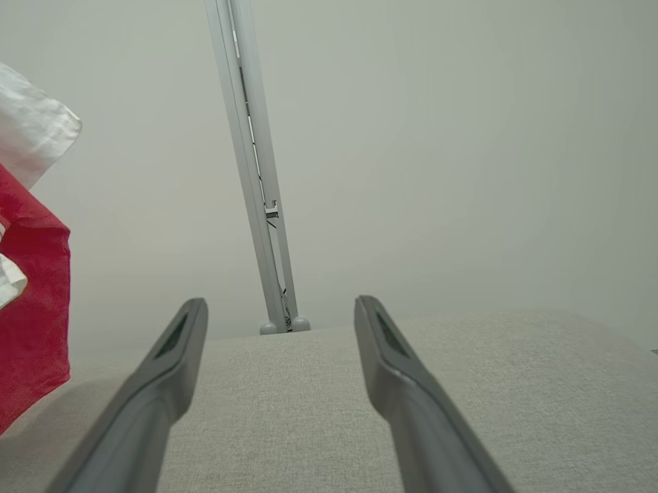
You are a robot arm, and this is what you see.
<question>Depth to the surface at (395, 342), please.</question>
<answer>Maybe 91 millimeters.</answer>
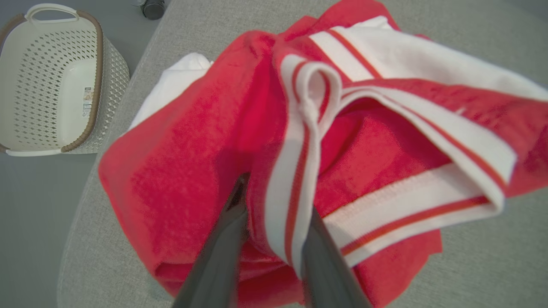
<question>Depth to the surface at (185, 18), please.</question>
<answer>Maybe 201 millimeters.</answer>
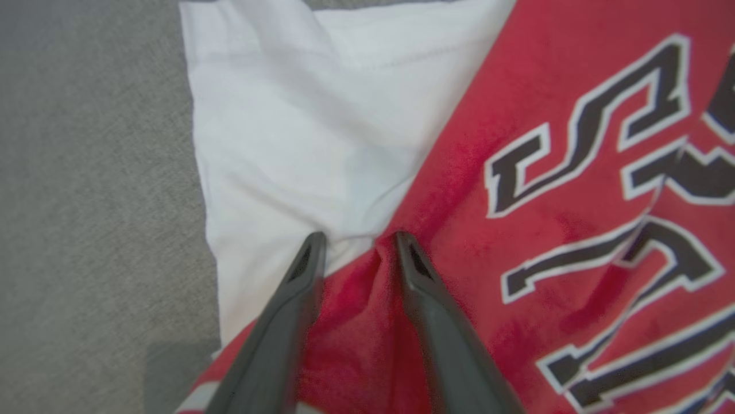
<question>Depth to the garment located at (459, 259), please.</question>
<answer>Maybe 98 millimeters.</answer>
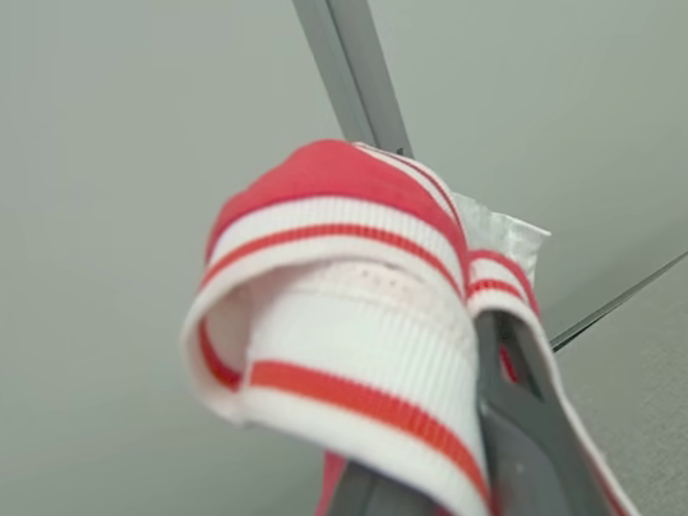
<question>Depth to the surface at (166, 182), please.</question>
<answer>Maybe 590 millimeters.</answer>
